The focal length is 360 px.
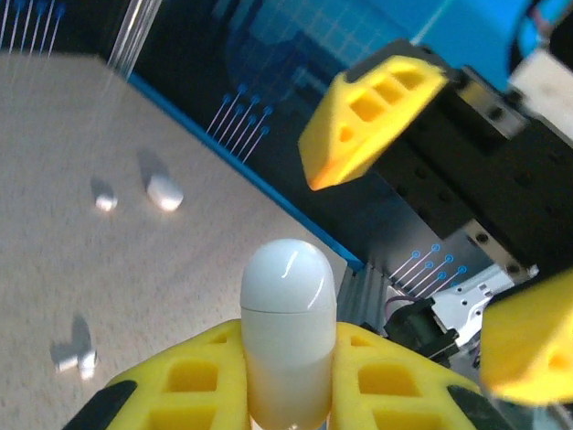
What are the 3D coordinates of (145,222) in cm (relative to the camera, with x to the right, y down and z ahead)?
(-19.6, 1.1, 49.3)

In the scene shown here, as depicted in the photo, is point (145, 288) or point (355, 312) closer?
point (145, 288)

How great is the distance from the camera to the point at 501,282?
436 millimetres

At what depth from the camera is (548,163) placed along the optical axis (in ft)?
0.449

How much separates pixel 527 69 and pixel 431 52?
40 mm

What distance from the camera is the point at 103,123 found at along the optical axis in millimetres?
602

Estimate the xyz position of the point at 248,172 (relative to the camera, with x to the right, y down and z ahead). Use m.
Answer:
(-0.087, -0.097, 0.812)

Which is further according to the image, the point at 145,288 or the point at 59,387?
the point at 145,288

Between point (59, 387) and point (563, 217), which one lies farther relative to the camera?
point (59, 387)

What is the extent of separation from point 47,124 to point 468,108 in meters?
0.570

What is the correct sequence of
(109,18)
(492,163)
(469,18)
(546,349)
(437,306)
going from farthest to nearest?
(109,18)
(469,18)
(437,306)
(492,163)
(546,349)

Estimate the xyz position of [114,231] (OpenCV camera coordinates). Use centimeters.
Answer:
(-21.9, 2.0, 45.0)

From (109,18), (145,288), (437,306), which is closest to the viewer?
(145,288)

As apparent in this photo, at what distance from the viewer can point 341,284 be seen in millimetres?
689

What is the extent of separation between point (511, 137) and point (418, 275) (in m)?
0.696

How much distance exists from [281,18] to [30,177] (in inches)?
20.58

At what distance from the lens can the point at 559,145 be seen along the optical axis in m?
0.132

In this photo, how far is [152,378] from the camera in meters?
0.064

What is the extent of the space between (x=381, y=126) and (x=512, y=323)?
8.4cm

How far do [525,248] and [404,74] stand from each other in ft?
0.311

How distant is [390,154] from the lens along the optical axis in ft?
0.592

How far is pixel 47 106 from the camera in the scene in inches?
21.56

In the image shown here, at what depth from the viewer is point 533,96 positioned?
0.482ft
